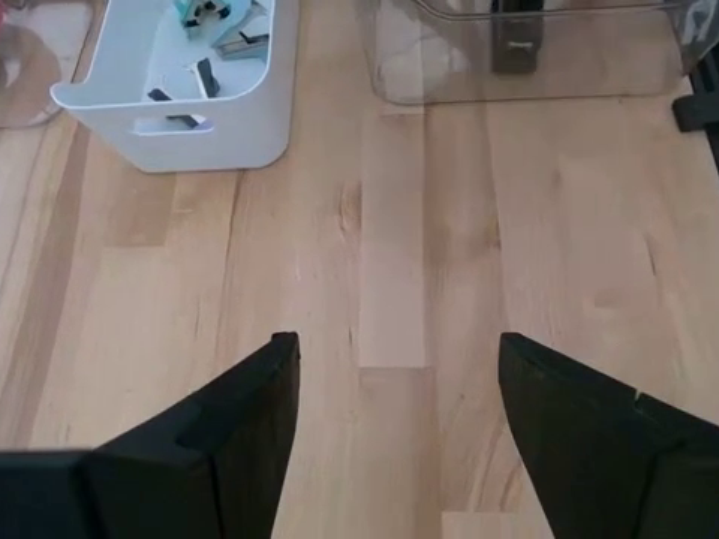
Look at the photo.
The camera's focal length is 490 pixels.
<question>What advance is still needed to bring the fingertips level with the small white bin at 147,53? Use millimetres. Roughly is fine. Tell me briefly.</question>
<answer>Roughly 333 millimetres ahead of the tips.</answer>
<question>Tell me the up/down offset of the small white bin at 147,53 relative to the end effector's line of sight in the wrist image. Use millimetres. Roughly is fine. Tell me briefly.</question>
<answer>Offset is 91 millimetres up.</answer>
<question>Identify whether the small white bin at 147,53 is left or right of the gripper in the image. Tell me briefly.</question>
<answer>Left, no doubt.</answer>
